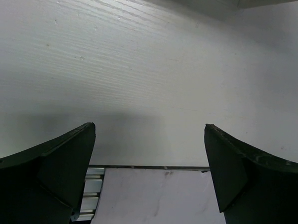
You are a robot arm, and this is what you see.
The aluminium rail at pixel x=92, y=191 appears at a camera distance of eleven inches.
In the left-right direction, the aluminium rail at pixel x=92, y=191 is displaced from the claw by three inches to the left.
